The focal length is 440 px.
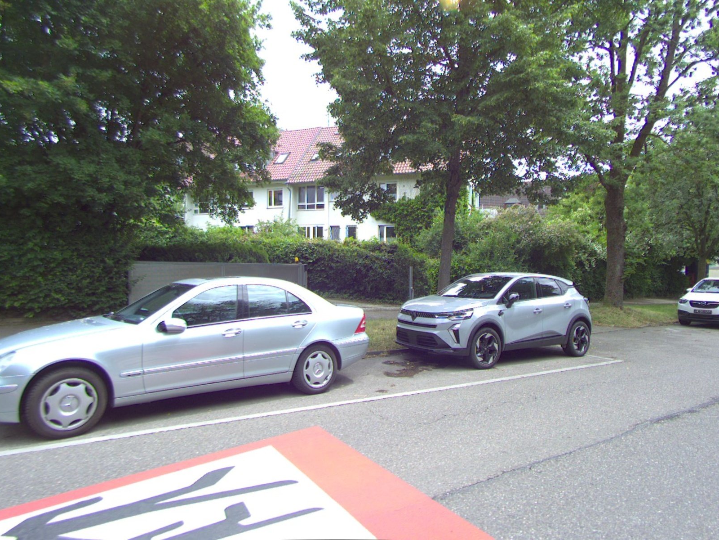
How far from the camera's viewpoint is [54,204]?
905 centimetres

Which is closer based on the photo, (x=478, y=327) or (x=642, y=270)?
(x=478, y=327)

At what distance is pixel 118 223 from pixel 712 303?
1714 centimetres

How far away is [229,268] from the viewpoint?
11982 mm

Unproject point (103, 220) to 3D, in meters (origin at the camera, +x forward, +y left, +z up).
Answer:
(9.84, 5.84, 1.08)

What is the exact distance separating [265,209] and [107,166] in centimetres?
2419

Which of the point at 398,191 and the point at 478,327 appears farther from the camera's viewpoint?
the point at 398,191

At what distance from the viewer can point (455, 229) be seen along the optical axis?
20.8m

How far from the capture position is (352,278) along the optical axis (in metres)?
16.7

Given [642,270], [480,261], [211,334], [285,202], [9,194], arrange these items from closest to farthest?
[211,334] → [9,194] → [480,261] → [642,270] → [285,202]

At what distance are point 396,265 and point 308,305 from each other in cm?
1060

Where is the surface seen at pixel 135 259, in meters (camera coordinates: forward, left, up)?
(10.64, 5.52, 0.24)

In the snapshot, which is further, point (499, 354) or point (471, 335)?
point (499, 354)

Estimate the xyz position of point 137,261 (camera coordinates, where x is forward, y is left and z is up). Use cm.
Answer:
(1071, 549, 20)

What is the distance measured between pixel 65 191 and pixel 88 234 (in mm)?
1069

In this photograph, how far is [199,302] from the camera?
19.7 feet

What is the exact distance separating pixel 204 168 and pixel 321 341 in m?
6.46

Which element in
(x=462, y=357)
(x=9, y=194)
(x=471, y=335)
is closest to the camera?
(x=471, y=335)

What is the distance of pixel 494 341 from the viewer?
7535mm

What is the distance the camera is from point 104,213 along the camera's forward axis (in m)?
9.90

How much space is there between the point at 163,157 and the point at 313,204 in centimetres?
2116

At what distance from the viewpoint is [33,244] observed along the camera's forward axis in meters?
8.93

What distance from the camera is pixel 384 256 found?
16.5 meters
